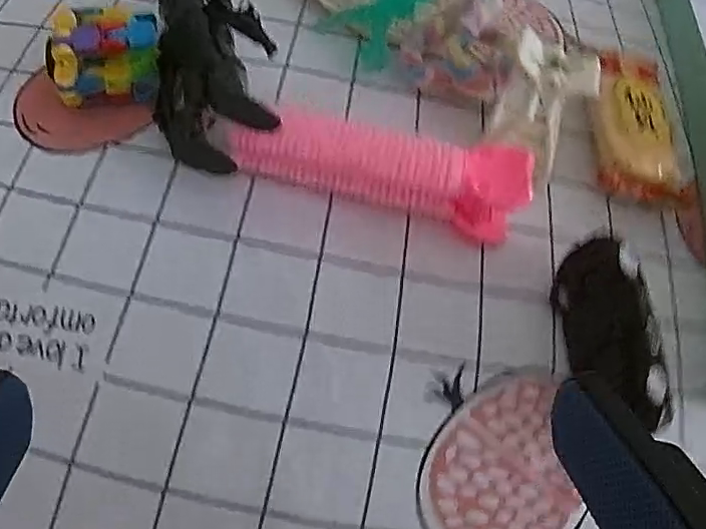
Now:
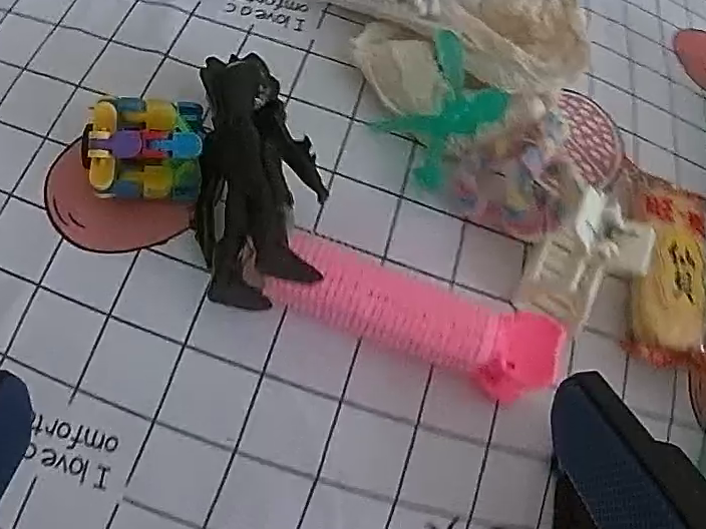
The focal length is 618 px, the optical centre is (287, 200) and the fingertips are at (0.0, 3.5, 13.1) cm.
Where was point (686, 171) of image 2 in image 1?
[630, 48]
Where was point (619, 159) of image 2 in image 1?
[562, 41]
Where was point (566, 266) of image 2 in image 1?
[520, 101]
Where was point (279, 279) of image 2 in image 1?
[239, 128]
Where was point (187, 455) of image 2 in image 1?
[167, 325]
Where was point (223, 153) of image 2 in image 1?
[177, 46]
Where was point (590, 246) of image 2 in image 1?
[538, 77]
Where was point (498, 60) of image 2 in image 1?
out of view
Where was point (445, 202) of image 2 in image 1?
[396, 77]
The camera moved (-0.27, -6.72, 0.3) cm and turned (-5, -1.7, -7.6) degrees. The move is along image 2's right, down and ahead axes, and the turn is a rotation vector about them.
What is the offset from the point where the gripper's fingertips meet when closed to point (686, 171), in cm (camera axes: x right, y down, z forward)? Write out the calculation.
Same point in image 1: (630, 48)
Lens distortion: too large to triangulate
Estimated depth: about 28.2 cm
Right of the camera: about 21.4 cm
Down from the camera: about -1.6 cm
From the fingertips = (right, down, depth) - fingertips = (21.4, -1.6, 28.2) - (0.0, 3.5, 13.1) = (21.4, -5.1, 15.1) cm
Is that point where the fingertips would close? no
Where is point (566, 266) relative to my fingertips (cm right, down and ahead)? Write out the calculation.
Same point in image 1: (520, 101)
Lens distortion: noticeable, but triangulation still works here
With the camera's turn undone = (520, 101) rotated by (5, 1.7, 7.6) degrees = (560, 77)
Disparity in y = 77 - 266 = -189 px
Pixels from centre = 77 - 200 = -123 px
Depth = (focal length * move down - pixels from centre * move ahead) / disparity = (618 * (-6.72) - (-123) * 0.3) / (-189) = (-4152.96 - (-36.9)) / (-189) = -4116.06 / (-189) = 21.8 cm
Right of the camera: about 10.6 cm
Down from the camera: about 2.5 cm
From the fingertips = (right, down, depth) - fingertips = (10.6, 2.5, 21.8) - (0.0, 3.5, 13.1) = (10.6, -1.0, 8.7) cm
Is that point where the fingertips would close? no
